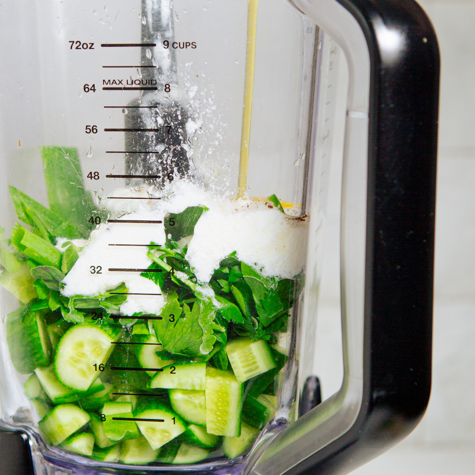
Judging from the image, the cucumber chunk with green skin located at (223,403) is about 27mm long.
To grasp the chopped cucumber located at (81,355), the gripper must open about 27mm.
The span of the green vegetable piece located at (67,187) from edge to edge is 16mm.
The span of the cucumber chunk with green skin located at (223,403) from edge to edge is 14mm.
